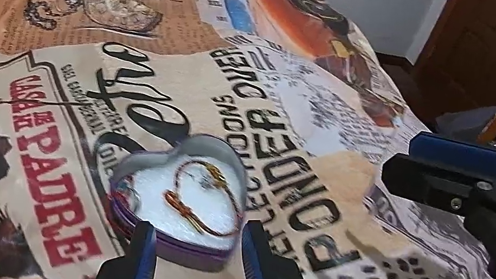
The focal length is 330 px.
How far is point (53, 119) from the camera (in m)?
0.272
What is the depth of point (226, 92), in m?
0.358
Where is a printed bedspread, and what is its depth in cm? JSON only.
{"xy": [92, 58], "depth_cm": 37.5}
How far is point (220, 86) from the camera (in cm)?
36.4
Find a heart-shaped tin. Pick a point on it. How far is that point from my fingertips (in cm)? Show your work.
Where the fingertips would meet: at (199, 234), depth ≈ 13.1 cm
Heart-shaped tin: at (194, 247), depth ≈ 20.5 cm
Ahead = object depth - fingertip depth = 20.5 - 13.1 = 7.4 cm
Right of the fingertips ≈ -0.3 cm
Down from the fingertips ≈ 2.8 cm
Distance = √(ahead² + right² + down²) = √(7.4² + (-0.3)² + 2.8²) = 7.9 cm
